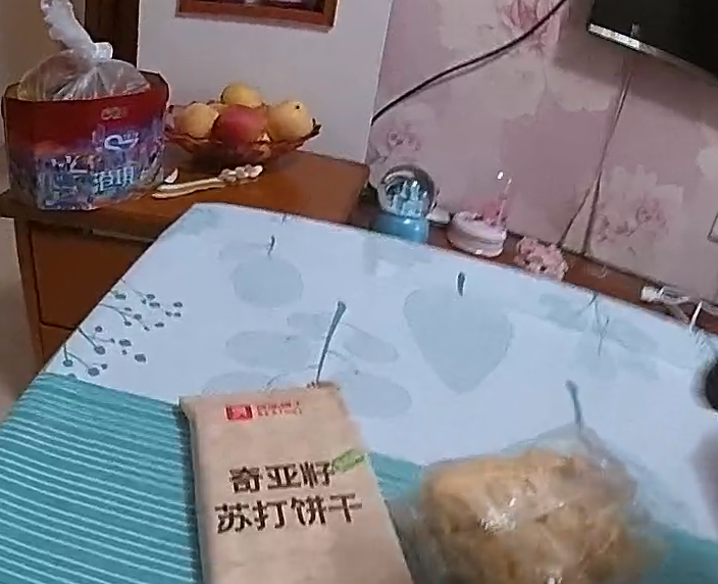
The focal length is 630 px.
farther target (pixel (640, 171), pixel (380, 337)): pixel (640, 171)
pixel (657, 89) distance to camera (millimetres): 1093
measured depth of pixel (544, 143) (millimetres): 1192
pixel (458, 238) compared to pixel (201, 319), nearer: pixel (201, 319)
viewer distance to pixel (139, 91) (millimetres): 786
